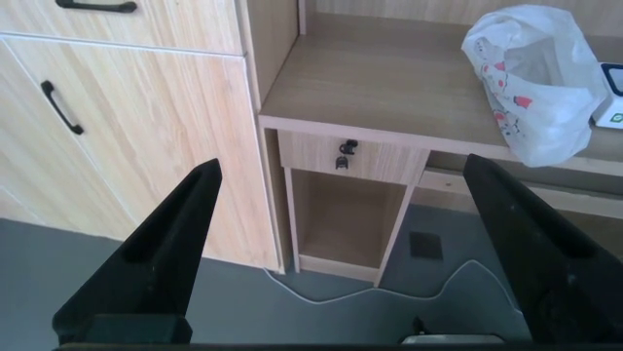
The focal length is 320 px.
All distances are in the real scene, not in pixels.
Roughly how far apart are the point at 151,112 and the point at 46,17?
0.626 feet

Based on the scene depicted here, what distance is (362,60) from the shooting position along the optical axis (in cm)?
66.5

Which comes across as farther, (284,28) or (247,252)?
(247,252)

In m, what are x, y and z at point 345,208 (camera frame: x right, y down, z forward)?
(0.112, 0.086, 1.061)

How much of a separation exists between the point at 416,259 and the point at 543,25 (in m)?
0.716

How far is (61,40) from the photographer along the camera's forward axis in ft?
1.641

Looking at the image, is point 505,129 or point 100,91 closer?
point 505,129

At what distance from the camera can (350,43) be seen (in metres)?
0.708

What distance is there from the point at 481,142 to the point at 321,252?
58.4 centimetres

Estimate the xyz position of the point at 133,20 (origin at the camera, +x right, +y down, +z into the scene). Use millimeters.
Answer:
(-254, -231, 456)

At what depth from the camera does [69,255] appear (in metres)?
1.044

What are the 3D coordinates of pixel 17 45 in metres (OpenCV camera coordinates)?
(-0.481, -0.224, 0.523)

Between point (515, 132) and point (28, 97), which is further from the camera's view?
point (28, 97)

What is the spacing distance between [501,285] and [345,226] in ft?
1.721

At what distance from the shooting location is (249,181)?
677 mm

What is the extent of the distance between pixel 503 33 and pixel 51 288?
1.371 m

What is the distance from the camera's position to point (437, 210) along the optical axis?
1160 mm

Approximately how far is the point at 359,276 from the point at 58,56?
88.9cm

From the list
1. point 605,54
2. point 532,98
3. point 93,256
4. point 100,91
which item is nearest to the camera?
point 532,98

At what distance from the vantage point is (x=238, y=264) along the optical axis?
3.450 ft

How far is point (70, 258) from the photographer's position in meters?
1.039

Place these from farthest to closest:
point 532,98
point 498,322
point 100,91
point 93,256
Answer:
point 93,256 → point 498,322 → point 100,91 → point 532,98

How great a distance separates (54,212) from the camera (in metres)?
0.962
